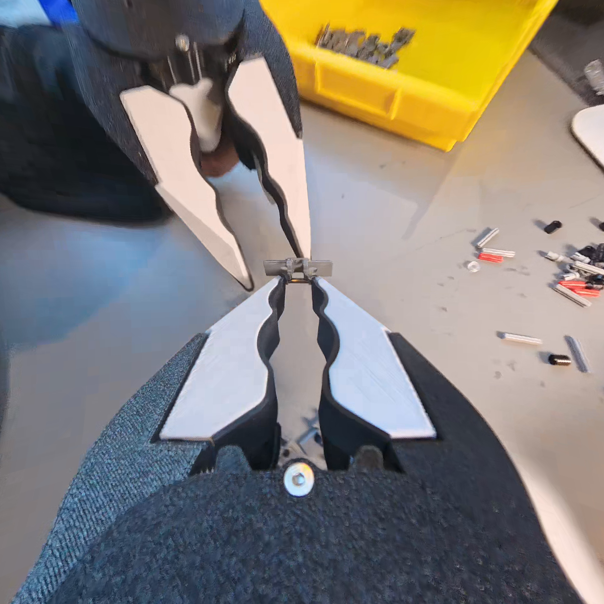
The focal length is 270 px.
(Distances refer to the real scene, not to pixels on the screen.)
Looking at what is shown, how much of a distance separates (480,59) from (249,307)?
0.39m

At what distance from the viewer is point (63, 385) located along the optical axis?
0.633ft

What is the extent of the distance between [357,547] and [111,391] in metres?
0.21

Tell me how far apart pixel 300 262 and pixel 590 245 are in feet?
0.77

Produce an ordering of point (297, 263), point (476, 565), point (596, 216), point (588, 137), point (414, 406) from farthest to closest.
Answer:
point (588, 137)
point (596, 216)
point (297, 263)
point (414, 406)
point (476, 565)

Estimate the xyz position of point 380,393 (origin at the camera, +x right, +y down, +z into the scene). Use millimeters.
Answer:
(21, 25, 73)

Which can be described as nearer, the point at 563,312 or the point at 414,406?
the point at 414,406

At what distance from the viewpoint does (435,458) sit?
0.06m

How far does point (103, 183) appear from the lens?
236 mm

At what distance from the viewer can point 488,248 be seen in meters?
0.22

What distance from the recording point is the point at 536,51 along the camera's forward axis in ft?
0.98

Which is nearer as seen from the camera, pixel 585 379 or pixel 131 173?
pixel 585 379

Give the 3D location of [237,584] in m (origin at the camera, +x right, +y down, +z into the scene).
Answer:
(-0.010, 0.042, 0.039)

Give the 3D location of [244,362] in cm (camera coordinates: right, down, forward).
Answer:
(-1.8, 1.9, 8.2)

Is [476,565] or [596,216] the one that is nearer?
[476,565]

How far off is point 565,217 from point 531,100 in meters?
0.14

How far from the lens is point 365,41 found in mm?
302

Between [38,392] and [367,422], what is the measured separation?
0.805ft

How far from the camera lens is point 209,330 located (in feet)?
0.32

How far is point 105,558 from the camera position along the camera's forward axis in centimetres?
4.1

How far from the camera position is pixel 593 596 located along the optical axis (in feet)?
0.45

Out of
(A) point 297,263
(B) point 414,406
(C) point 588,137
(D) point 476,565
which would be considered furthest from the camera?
(C) point 588,137

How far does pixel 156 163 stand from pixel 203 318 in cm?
11.3
